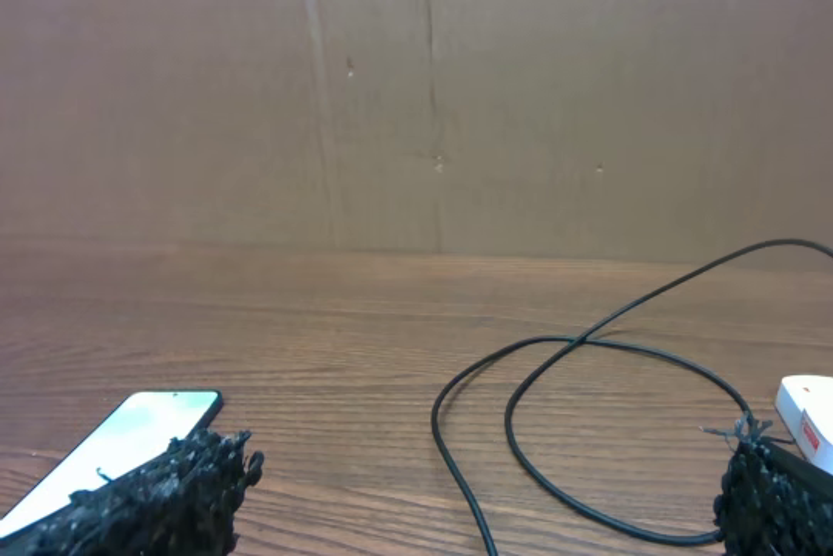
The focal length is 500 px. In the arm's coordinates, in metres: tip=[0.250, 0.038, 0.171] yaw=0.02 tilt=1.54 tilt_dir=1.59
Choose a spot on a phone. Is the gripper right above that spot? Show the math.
Phone: at (156, 417)
Spot straight below the gripper: below the image
Offset right in the image ≈ -0.250 m
Offset up in the image ≈ 0.211 m
Image right, in the arm's axes = (cos(yaw), sin(yaw)) = (cos(0.02), sin(0.02)) = (1.000, 0.020)
Image up, in the arm's axes = (-sin(yaw), cos(yaw)) = (-0.020, 1.000)
Move = offset right × image right + offset up × image up = -0.250 × (1.000, 0.020) + 0.211 × (-0.020, 1.000) = (-0.254, 0.206) m
New position = tip + move = (0.250, 0.038) + (-0.254, 0.206) = (-0.004, 0.244) m
Distance to move = √((-0.254)² + 0.206²) = 0.327 m
Lined up (within 0.02 m)? 0.327 ≥ 0.02, so no
